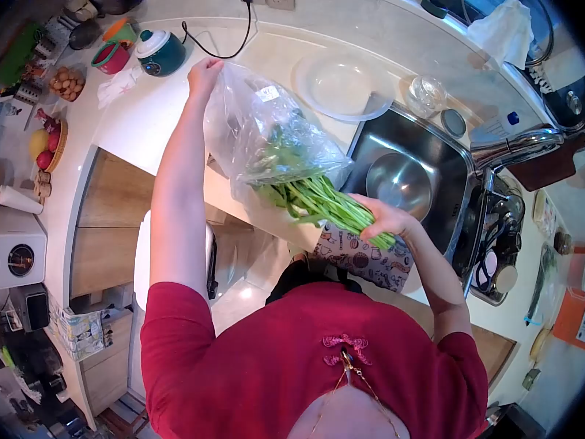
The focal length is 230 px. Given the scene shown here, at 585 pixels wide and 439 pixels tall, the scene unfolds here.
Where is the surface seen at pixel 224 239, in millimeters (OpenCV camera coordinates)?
(-425, 126, 1363)

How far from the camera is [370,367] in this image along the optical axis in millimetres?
185

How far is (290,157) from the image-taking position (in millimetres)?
332

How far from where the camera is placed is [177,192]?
0.26 m

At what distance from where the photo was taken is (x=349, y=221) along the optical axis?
411mm

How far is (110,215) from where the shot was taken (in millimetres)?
800

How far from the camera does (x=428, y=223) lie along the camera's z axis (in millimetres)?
638

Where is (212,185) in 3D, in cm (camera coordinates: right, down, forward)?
(-19.6, -8.4, 52.1)

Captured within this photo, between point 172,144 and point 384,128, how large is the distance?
69.9 cm

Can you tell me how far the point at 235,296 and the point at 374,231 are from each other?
44.86 inches

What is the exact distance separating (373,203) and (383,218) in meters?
0.04

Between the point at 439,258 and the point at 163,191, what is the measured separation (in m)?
0.46

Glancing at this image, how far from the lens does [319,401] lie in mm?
148

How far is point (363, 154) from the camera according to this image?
0.73 metres

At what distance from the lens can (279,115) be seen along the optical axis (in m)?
0.35

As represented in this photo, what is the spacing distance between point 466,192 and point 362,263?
42.8 centimetres

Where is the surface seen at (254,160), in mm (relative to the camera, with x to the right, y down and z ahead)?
(-58, -92, 337)
